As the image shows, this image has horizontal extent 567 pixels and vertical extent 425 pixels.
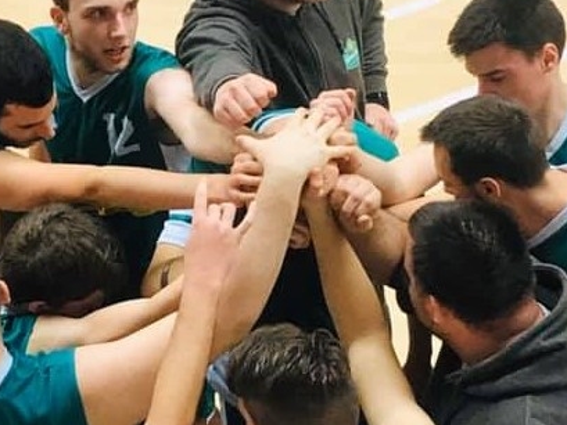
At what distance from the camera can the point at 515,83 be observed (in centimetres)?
345

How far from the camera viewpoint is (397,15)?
7.68 metres

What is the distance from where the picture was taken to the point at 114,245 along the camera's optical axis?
3.24 metres

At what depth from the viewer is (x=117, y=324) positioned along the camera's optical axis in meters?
3.09

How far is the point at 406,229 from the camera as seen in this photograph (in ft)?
9.90

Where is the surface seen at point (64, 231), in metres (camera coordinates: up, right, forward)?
(-0.04, -0.50, 3.16)

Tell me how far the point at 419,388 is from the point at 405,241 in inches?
14.9

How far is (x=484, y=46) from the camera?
3419mm

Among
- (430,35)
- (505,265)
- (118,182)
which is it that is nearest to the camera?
(505,265)

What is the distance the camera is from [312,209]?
9.68ft

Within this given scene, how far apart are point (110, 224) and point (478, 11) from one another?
3.49 ft

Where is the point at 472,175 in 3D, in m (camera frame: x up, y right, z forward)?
(0.08, 0.39, 2.93)

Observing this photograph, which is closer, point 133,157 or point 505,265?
point 505,265

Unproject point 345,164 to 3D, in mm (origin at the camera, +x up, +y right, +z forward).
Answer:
(105, 135, 3029)

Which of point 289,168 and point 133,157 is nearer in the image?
point 289,168

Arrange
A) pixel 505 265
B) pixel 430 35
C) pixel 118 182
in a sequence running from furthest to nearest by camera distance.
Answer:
pixel 430 35 > pixel 118 182 > pixel 505 265

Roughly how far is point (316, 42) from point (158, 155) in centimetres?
54

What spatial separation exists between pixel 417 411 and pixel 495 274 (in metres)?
0.33

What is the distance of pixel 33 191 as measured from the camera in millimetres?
3346

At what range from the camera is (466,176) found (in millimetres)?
2937

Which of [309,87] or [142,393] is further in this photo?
[309,87]

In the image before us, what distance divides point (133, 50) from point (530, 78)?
3.48ft

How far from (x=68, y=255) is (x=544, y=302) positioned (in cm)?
106
